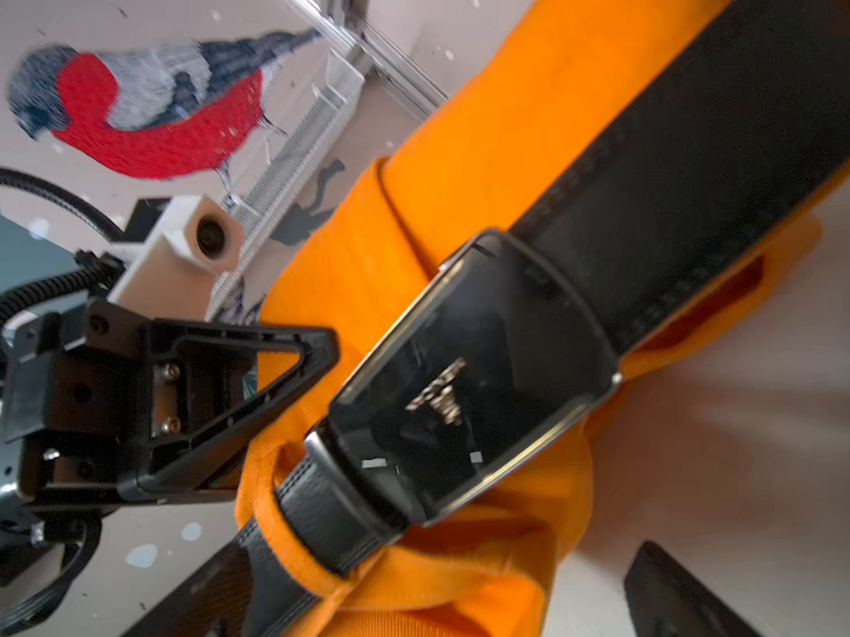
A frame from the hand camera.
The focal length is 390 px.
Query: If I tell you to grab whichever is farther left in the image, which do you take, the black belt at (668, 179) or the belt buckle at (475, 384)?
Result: the belt buckle
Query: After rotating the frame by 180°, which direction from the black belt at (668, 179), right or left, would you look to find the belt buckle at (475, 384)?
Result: right
